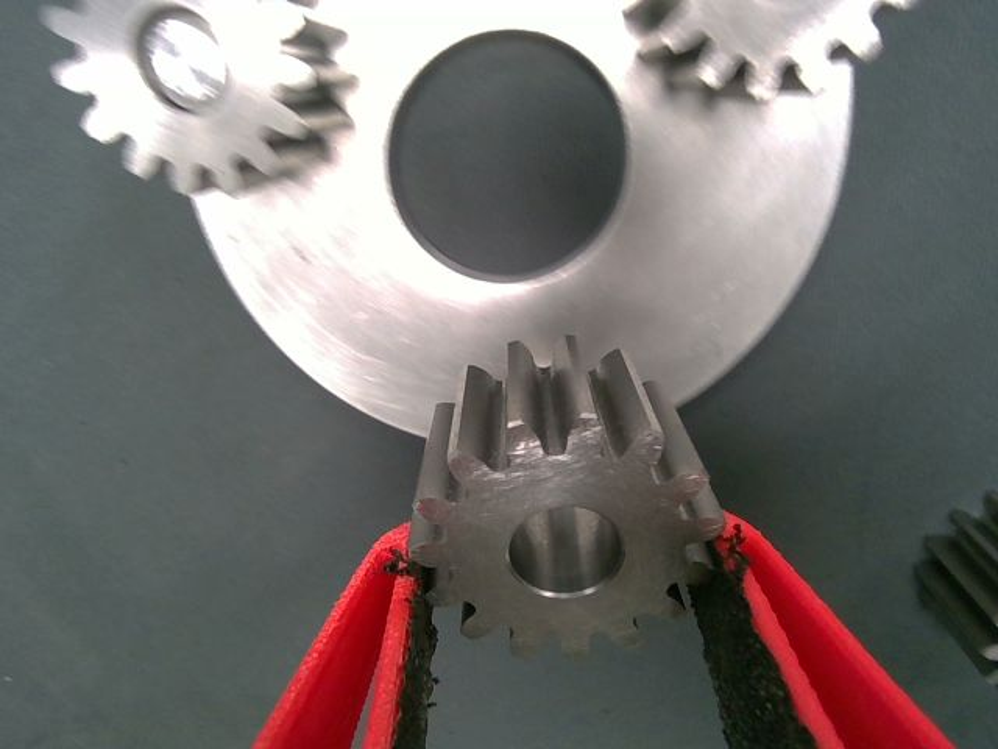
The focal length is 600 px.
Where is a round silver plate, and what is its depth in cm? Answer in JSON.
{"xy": [702, 256], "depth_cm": 12.7}
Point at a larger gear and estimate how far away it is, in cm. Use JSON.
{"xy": [764, 38], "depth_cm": 8.7}
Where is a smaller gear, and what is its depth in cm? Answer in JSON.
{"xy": [220, 89], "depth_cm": 9.4}
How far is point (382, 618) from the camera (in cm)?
7.6
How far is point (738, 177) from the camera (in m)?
0.12
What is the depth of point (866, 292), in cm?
13.7
